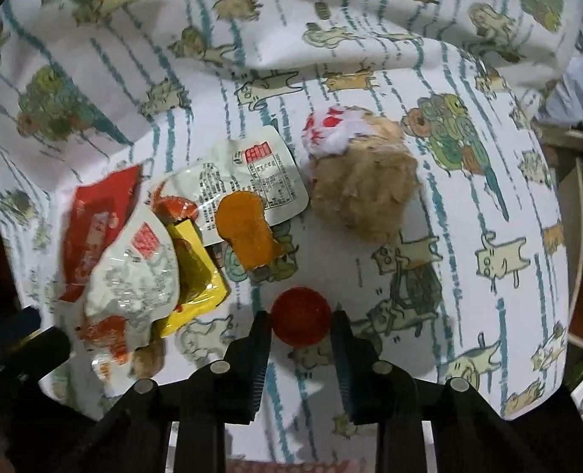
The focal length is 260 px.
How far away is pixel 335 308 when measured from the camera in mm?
139

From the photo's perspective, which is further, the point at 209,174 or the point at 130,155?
the point at 130,155

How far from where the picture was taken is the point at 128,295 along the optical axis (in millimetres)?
136

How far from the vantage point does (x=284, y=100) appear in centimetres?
17.7

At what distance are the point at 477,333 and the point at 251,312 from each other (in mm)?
141

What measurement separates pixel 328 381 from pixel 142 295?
121mm

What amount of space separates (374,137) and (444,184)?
3.15 inches

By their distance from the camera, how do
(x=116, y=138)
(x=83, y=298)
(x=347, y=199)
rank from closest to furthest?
(x=347, y=199) < (x=83, y=298) < (x=116, y=138)

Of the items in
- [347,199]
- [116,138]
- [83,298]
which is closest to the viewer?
[347,199]

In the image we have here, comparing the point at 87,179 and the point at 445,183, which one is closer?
the point at 445,183

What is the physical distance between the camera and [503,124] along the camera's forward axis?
0.148 meters

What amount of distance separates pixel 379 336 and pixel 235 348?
8.4 cm

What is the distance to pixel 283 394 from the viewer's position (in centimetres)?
13.1

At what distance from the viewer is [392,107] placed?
0.164m

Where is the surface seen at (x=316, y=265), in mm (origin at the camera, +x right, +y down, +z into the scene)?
(14, 17, 146)

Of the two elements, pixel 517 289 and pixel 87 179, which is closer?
pixel 517 289

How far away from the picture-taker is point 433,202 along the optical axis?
145 millimetres

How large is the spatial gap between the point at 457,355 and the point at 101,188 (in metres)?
0.297

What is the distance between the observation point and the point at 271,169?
6.15 inches

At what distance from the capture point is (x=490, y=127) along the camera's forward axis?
0.149 m

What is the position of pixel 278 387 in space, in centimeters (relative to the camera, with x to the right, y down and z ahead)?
(-0.8, 8.7, 13.2)

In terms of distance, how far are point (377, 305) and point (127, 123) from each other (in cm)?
22.8

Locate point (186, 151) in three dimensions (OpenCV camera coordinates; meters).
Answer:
(-0.080, -0.065, 0.179)
